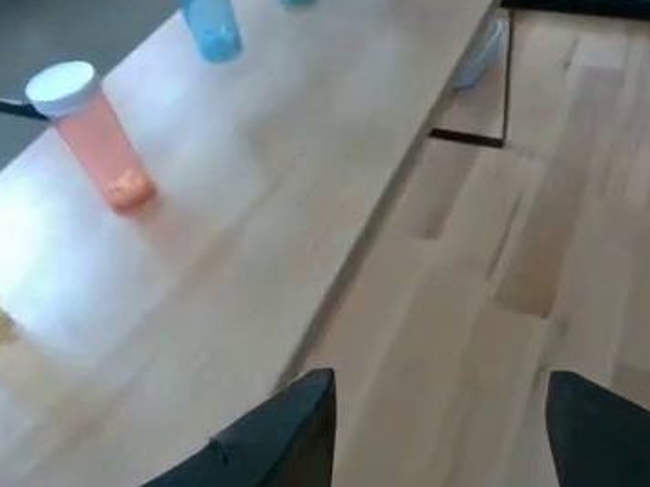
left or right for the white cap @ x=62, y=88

left

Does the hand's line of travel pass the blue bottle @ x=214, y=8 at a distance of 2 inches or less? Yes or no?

no

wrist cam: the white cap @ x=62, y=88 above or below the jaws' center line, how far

2 inches up

